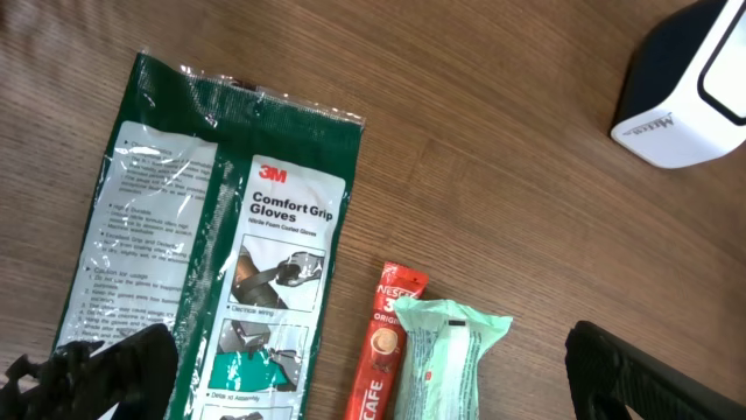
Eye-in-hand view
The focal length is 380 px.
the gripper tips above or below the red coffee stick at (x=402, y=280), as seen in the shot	below
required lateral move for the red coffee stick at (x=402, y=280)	right
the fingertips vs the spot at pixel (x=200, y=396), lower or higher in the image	higher
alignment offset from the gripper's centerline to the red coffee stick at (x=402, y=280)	right by 1.9cm / down by 8.0cm
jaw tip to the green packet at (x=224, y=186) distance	15.1cm
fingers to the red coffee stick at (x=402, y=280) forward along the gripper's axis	13.5cm
